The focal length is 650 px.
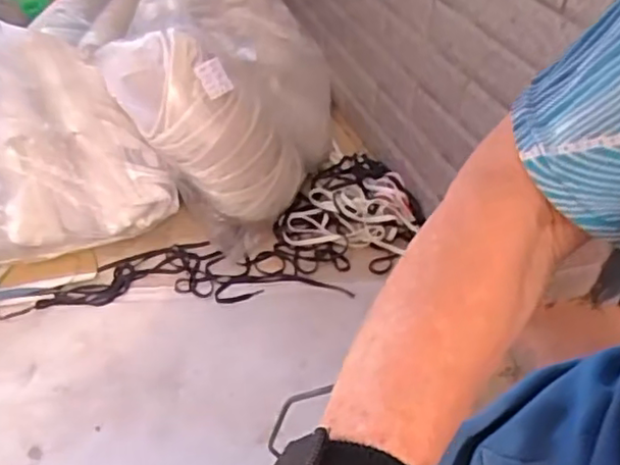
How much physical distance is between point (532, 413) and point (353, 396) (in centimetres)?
15.1

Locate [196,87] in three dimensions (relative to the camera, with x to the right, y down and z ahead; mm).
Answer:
(-168, -212, 957)

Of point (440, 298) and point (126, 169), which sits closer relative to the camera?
point (440, 298)

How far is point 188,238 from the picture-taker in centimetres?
106.2

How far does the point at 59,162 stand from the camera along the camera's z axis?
38.92 inches

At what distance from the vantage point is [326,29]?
1.257m

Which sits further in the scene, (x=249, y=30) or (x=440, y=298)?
(x=249, y=30)

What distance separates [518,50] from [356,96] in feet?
1.600

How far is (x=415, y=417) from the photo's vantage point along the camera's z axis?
0.808ft

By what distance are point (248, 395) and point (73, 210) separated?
1.354 feet

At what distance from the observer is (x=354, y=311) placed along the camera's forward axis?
93.4cm

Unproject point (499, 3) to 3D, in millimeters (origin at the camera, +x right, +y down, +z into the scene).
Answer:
(225, -272, 807)

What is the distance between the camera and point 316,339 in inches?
35.35

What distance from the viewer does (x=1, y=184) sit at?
0.953 metres

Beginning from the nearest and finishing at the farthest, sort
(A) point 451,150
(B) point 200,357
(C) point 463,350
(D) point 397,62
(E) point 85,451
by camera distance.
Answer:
1. (C) point 463,350
2. (E) point 85,451
3. (B) point 200,357
4. (A) point 451,150
5. (D) point 397,62

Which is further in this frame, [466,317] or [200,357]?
[200,357]

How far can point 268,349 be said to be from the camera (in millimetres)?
883

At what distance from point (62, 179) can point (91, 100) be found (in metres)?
0.147

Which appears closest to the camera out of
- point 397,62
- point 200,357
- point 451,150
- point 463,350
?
point 463,350

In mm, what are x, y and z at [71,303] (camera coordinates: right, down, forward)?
(-355, 106, 943)

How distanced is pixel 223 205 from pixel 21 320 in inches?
13.47

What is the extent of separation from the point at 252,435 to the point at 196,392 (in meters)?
0.099

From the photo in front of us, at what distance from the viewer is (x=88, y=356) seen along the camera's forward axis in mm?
872
